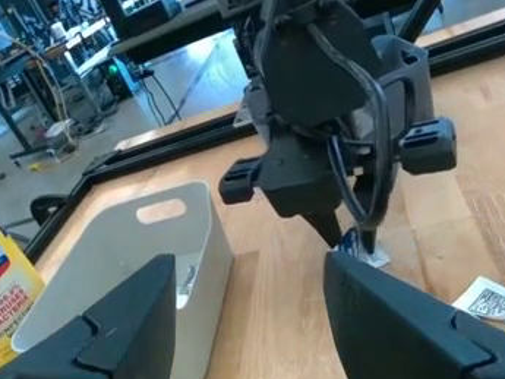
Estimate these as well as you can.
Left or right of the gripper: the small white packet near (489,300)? Right, judging by the image.
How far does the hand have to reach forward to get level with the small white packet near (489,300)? I'd say 0.165 meters.
